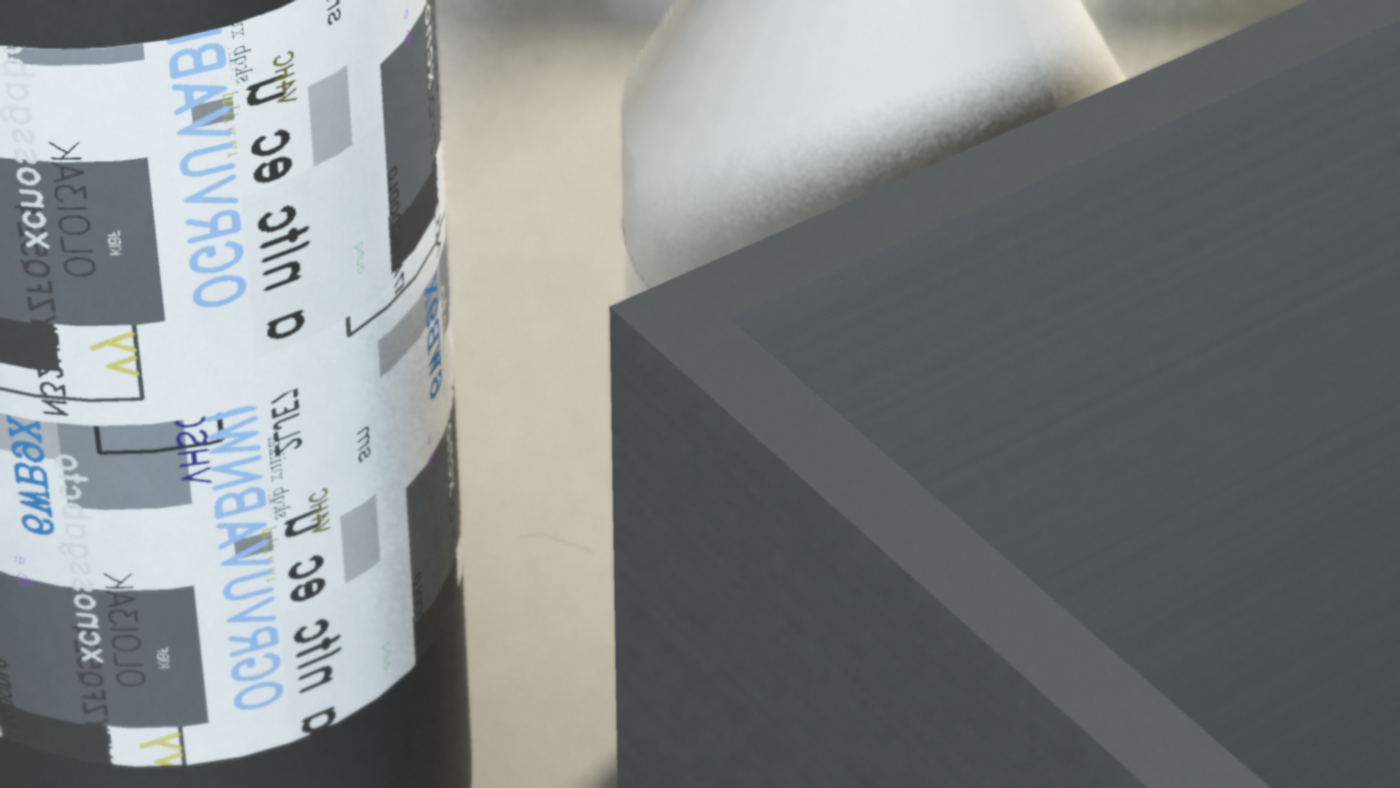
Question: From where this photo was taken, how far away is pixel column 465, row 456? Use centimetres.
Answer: 61.1 cm

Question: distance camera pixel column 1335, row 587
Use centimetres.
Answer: 45.4 cm

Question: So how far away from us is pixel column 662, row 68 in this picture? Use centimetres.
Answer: 47.1 cm

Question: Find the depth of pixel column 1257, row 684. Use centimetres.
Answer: 45.5 cm

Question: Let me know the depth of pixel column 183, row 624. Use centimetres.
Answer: 48.8 cm

